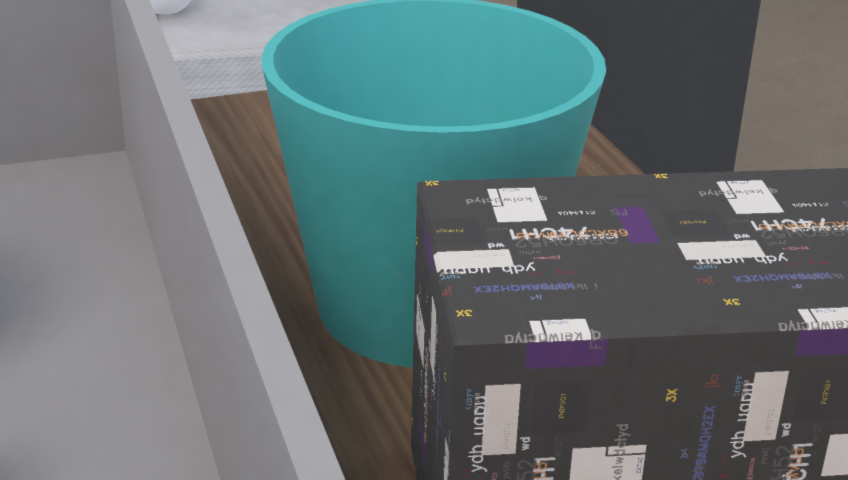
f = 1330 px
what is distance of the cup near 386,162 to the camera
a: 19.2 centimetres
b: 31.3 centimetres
b
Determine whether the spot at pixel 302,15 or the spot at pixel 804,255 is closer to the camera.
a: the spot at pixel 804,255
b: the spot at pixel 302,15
a
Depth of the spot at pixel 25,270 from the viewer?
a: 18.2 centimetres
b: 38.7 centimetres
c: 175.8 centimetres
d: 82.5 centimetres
b
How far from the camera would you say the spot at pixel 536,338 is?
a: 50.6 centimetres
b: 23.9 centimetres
b
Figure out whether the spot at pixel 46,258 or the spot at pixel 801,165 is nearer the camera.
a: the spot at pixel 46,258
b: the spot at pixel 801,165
a
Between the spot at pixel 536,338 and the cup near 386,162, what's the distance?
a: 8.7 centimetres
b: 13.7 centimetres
a
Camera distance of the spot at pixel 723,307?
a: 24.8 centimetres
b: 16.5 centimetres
a
